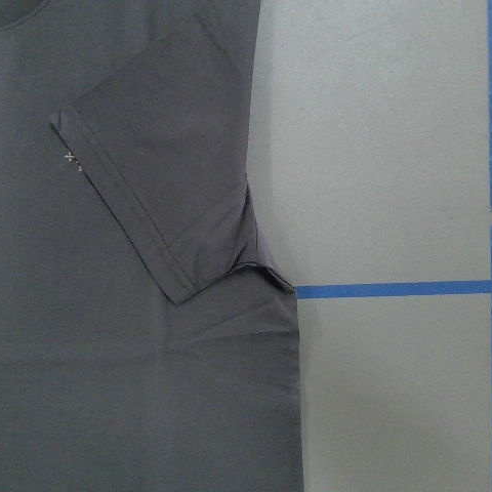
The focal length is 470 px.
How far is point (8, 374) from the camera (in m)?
0.373
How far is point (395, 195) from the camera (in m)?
0.355
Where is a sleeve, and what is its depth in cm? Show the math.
Pixel: (156, 135)
Endpoints: (152, 42), (183, 300)
Size in the image = √((183 - 152)² + (300 - 42)²) = 260 px
Real size ≈ 19.7 cm
Depth = focal length · real size / size in the image = 470 · 19.7 / 260 = 35.6 cm
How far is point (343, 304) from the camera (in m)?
0.360
